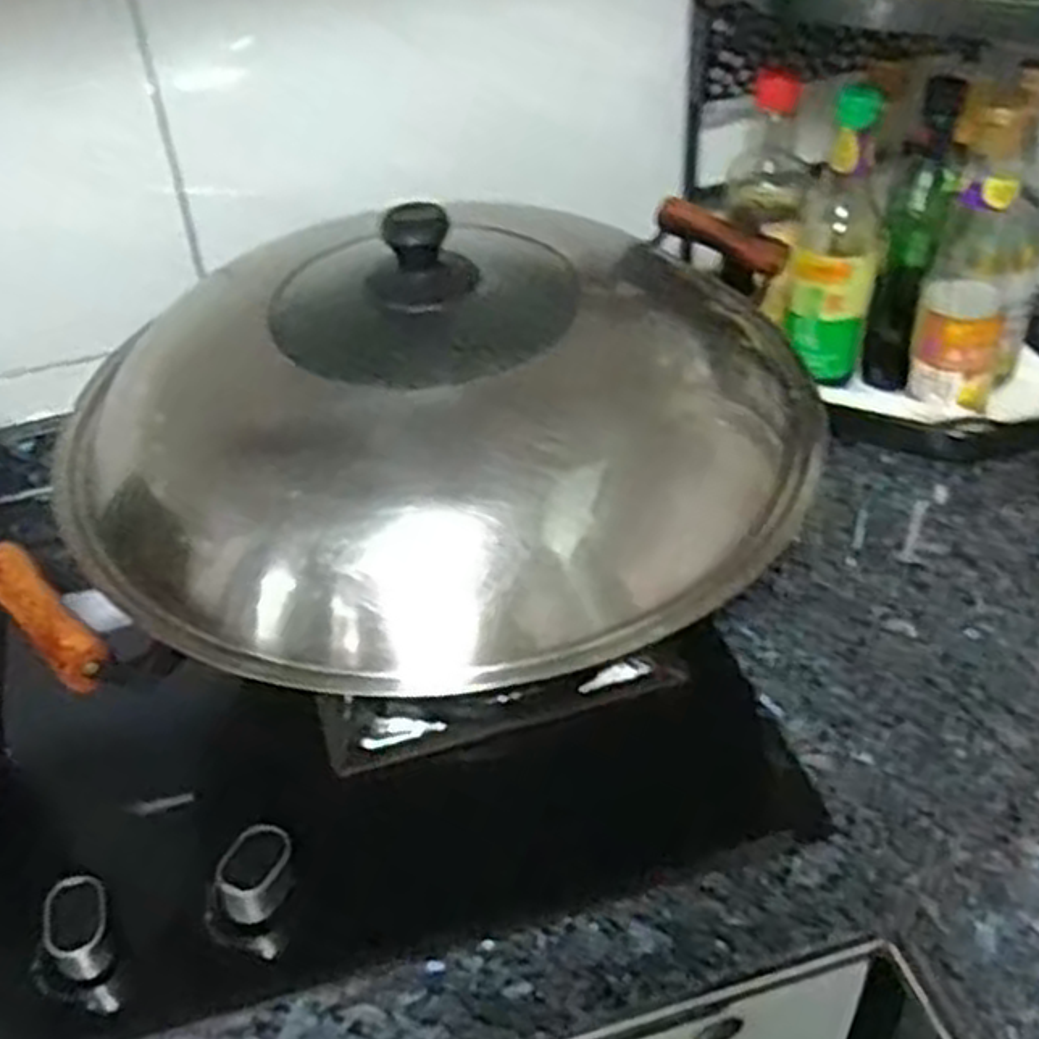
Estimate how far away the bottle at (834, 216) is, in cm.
92.5
